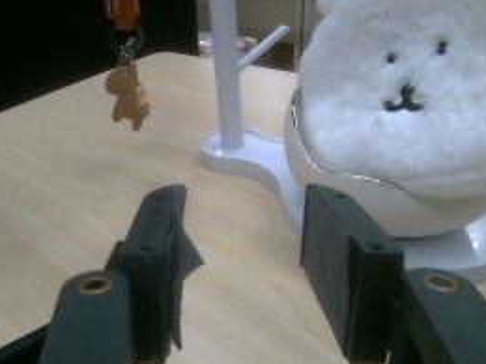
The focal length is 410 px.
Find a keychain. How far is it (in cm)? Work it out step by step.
Position in the image: (124, 86)
Edge pixels: (107, 89), (138, 83)
Size in pixels = sqrt((138 - 107)^2 + (89 - 83)^2) = 32 px
Actual size: about 2.5 cm
Distance from the camera = focal length * actual size / size in pixels = 410 * 2.5 / 32 = 32.0 cm
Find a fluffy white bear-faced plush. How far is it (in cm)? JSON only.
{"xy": [451, 73], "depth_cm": 18.6}
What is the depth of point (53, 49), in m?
0.98
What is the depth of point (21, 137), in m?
0.45
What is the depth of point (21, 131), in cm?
45.7
